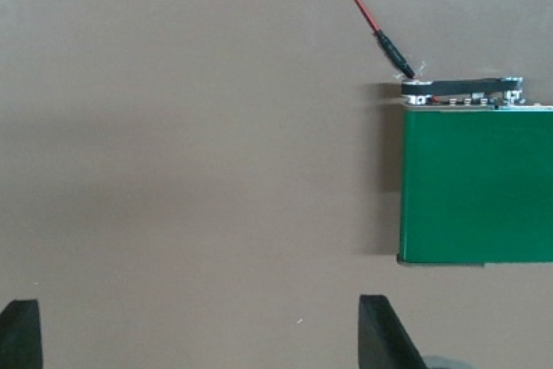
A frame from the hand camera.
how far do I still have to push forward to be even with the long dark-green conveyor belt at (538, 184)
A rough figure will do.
Approximately 33 cm
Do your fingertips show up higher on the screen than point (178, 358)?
Yes
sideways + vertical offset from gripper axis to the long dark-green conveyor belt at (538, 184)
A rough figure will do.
Right by 29 cm, then down by 4 cm
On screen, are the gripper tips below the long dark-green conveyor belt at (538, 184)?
Yes
